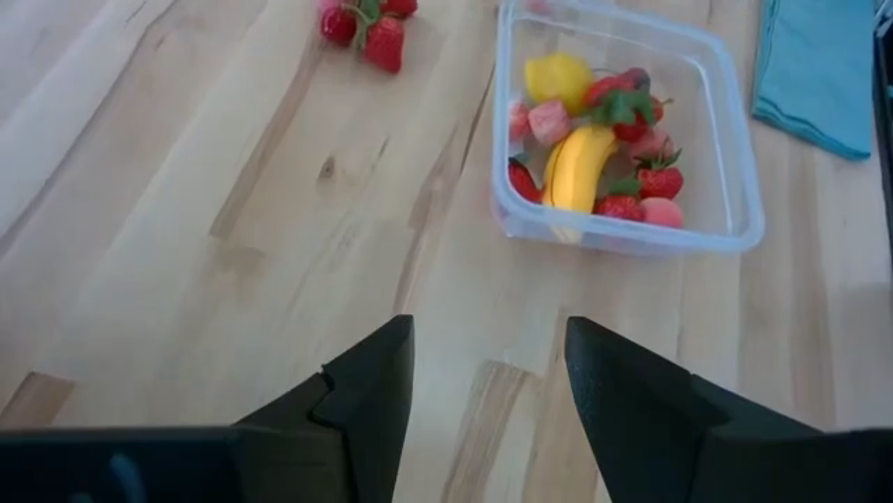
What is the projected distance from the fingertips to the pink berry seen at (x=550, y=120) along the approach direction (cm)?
22.1 cm.
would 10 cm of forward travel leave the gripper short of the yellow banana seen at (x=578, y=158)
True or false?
True
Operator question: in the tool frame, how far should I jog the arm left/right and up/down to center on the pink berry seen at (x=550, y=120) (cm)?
Move the gripper 5.7 cm right and 3.7 cm up.
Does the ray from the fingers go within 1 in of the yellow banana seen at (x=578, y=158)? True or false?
False
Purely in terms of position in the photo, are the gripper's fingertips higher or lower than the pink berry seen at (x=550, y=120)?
In the photo, the gripper's fingertips appear lower than the pink berry seen at (x=550, y=120).
